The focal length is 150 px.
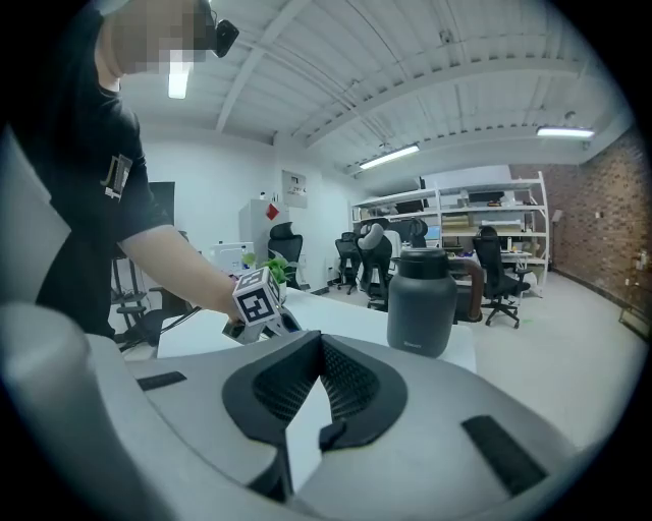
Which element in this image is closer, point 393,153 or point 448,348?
point 448,348

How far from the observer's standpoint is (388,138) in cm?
238.7

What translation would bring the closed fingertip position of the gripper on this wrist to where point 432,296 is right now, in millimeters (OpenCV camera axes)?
(187, 16, 117)

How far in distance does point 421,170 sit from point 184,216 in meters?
4.356

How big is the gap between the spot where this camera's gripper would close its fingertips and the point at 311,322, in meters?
0.383

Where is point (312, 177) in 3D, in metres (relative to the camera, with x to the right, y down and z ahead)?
(-0.242, -1.417, 2.582)

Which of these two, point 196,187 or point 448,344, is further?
point 196,187

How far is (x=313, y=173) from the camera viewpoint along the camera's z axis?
2.598 meters

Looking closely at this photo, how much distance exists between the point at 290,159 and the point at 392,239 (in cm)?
210.7

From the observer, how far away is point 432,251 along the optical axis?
0.244 metres

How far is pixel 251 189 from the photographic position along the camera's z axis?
2011 mm

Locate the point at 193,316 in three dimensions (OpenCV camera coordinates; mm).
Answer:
(-522, 241, 468)

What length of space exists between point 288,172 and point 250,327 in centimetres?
254.9

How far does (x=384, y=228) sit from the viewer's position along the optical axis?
1.406 metres

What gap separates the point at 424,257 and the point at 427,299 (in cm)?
7.3

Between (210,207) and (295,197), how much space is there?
1.276m

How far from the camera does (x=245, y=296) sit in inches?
8.97

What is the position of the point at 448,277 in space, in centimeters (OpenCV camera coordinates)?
(22.5, 3.9, 23.5)

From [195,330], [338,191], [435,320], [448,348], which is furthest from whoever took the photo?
[338,191]

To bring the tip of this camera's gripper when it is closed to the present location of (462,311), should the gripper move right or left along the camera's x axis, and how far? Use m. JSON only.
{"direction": "right", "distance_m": 1.055}

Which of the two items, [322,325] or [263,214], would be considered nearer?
[322,325]

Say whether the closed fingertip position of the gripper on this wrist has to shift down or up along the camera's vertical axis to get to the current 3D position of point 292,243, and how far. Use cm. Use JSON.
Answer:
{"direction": "up", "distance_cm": 17.4}

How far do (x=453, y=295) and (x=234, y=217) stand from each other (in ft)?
7.527

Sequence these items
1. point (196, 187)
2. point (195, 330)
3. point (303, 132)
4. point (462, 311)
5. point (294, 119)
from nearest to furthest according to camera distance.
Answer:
point (195, 330) → point (462, 311) → point (196, 187) → point (294, 119) → point (303, 132)

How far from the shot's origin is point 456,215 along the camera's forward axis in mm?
2210

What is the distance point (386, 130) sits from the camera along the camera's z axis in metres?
2.159

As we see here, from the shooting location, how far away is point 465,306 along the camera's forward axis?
914 mm
